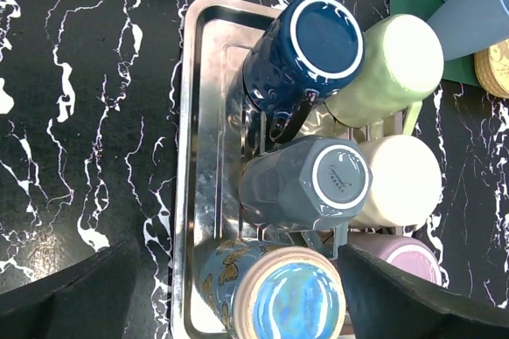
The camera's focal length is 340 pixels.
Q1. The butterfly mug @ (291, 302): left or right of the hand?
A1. right

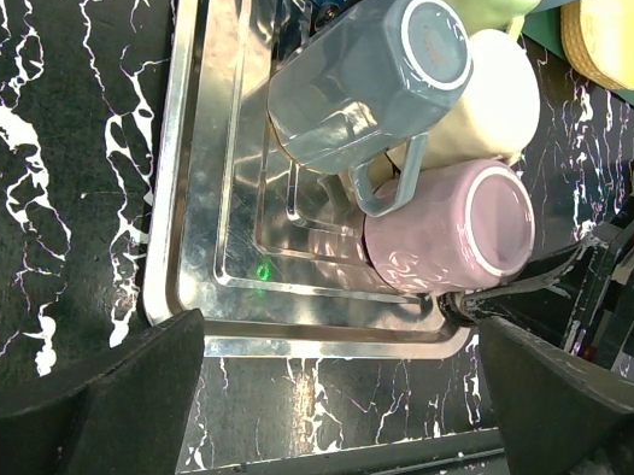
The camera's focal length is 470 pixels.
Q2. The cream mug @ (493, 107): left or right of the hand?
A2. right

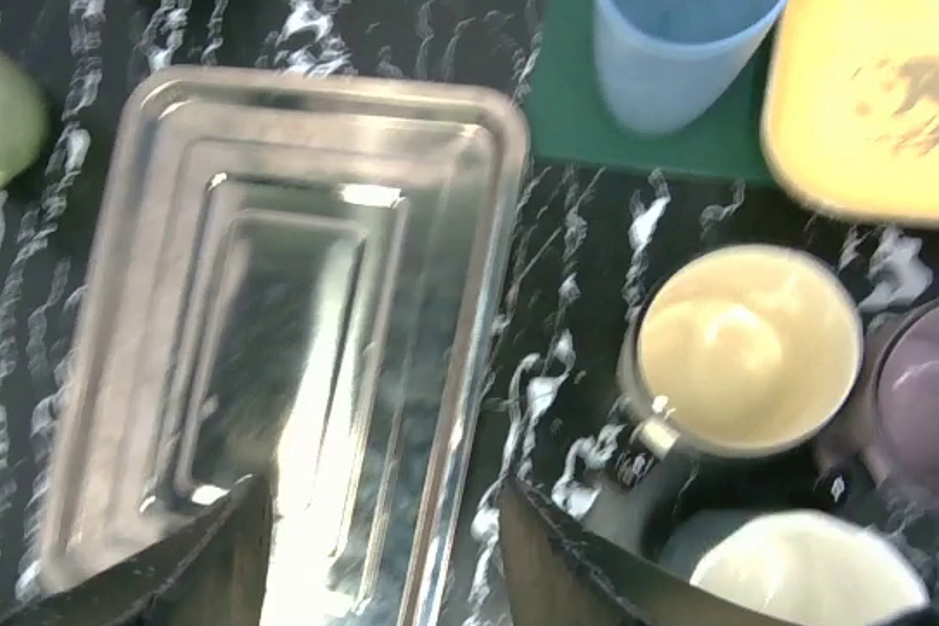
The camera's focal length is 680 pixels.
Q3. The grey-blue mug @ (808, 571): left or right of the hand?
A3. right

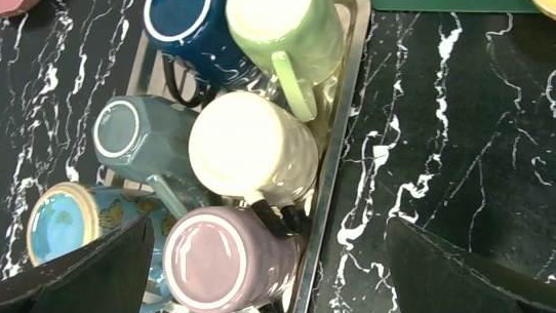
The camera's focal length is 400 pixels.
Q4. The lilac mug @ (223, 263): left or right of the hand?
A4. left

